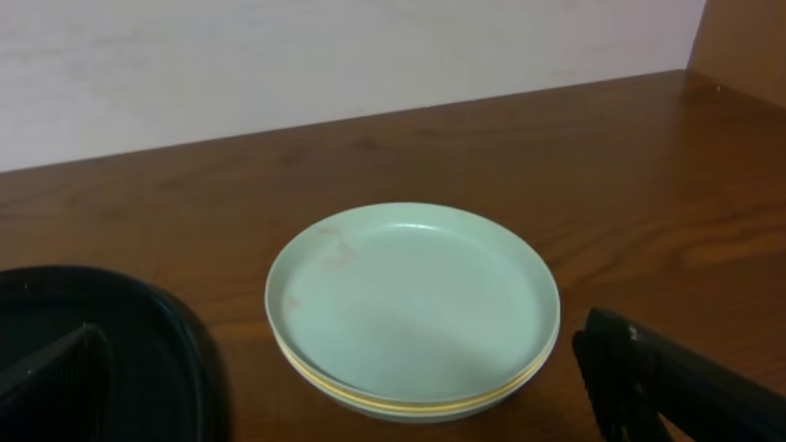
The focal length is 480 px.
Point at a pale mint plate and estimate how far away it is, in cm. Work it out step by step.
Location: (412, 300)
Opposite edges: (267, 305), (560, 316)
Apparent size = sqrt((560 - 267)^2 + (316 - 305)^2) = 293 px
Physical size ≈ 18.4 cm
Distance from the camera = focal length * physical size / apparent size = 480 * 18.4 / 293 = 30.1 cm
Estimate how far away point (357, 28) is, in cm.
57.0
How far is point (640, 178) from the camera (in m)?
0.437
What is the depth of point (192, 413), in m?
0.268
